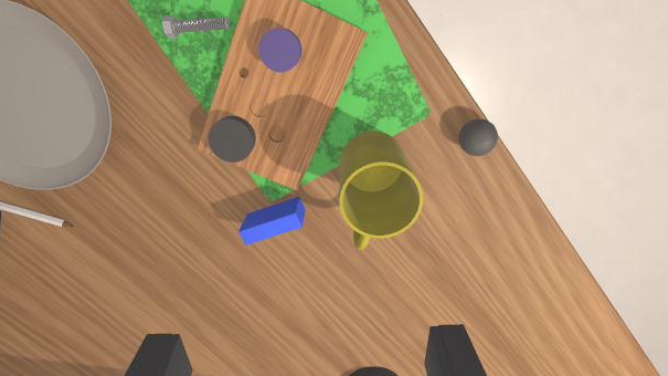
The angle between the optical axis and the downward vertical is 22°.
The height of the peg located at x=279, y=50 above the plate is 1.7 cm.
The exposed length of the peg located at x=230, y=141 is 1.6 cm.
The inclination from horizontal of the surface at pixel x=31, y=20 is 26°.
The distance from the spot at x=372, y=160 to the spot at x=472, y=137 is 12.7 cm.
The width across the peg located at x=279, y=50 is 4.0 cm.
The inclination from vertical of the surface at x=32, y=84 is 90°.
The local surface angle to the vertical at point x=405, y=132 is 88°.
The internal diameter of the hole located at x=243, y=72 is 1.0 cm.
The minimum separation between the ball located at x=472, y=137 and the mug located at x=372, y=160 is 5.8 cm.
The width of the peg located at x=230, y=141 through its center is 4.8 cm.
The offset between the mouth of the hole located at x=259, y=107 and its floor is 0.3 cm.
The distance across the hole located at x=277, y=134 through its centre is 1.9 cm.
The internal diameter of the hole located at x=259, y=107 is 2.1 cm.
